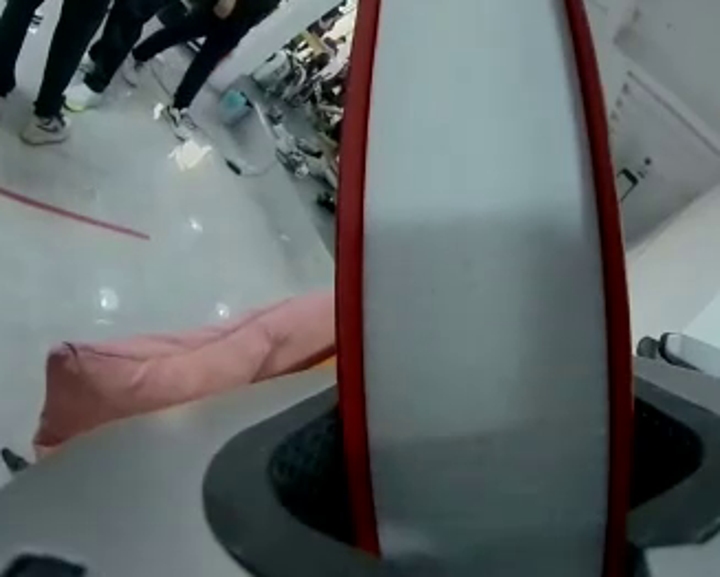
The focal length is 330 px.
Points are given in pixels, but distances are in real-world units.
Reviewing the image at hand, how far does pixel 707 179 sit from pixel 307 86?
455.7cm

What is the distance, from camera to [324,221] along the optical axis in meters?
2.69

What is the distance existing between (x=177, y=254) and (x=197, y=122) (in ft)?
4.51

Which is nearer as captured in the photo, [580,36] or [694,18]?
[580,36]

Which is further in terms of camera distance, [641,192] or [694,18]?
[641,192]

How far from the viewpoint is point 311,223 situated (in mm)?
2413

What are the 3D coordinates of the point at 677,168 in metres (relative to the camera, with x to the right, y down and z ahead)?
(2.582, -0.876, 1.797)

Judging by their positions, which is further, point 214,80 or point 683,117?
point 214,80

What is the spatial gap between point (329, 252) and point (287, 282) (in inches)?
13.34

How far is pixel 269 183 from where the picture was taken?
258.7 centimetres

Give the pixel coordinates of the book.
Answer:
(474,285)

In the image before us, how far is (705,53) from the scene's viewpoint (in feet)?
2.83

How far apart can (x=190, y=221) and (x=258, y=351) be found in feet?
4.57

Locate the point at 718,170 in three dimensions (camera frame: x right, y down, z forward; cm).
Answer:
(252.5, -70.5, 136.8)

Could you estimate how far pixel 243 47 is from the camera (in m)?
2.78

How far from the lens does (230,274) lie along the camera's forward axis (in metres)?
1.87

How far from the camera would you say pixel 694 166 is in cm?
157.9

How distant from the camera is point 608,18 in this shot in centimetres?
119.2
